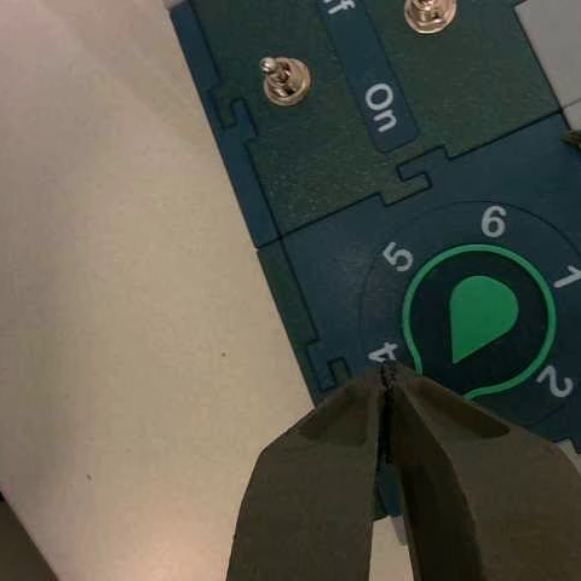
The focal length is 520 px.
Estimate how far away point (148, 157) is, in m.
0.29
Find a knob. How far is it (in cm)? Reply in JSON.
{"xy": [478, 318], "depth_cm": 14.0}
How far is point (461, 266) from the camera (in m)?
0.14
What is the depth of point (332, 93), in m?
0.18
